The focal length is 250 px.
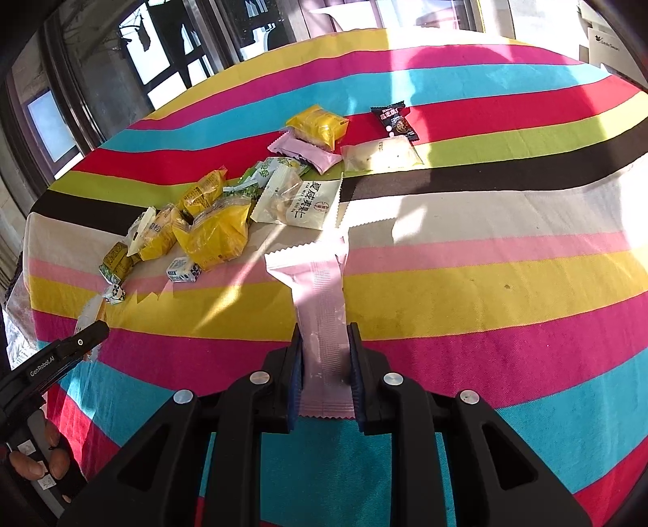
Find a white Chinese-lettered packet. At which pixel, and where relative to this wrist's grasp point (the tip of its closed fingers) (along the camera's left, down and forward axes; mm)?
[301, 201], offset (21, -95, 78)

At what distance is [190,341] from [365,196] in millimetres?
188

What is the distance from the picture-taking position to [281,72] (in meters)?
0.28

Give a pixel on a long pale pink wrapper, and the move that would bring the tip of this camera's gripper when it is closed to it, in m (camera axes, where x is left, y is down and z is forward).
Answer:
(317, 300), offset (0.004, -0.023, -0.022)

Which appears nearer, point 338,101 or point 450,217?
point 450,217

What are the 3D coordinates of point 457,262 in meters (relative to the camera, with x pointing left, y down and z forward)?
(-0.084, -0.005, 0.144)

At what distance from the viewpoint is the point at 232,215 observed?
0.18 m

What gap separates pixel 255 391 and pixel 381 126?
0.967ft

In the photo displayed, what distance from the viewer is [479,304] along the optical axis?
12.2cm

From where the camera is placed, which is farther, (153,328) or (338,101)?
(338,101)

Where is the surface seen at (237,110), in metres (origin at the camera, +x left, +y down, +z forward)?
(0.132, -0.241, 0.304)

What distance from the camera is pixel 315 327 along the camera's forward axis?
0.346ft

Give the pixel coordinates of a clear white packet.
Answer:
(381, 154)

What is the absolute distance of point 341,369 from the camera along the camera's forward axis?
10.2 centimetres

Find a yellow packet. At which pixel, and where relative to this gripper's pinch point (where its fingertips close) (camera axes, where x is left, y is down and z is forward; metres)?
(317, 124), offset (0.009, -0.197, 0.114)

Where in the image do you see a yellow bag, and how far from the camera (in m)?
(218, 233), 0.179 m

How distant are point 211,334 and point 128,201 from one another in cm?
26.3

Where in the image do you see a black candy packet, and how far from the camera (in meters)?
(393, 122), 0.236 meters

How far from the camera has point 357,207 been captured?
206mm

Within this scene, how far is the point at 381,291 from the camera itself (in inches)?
5.77

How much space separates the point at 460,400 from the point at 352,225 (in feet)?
0.50

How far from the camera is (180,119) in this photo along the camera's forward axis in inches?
12.69
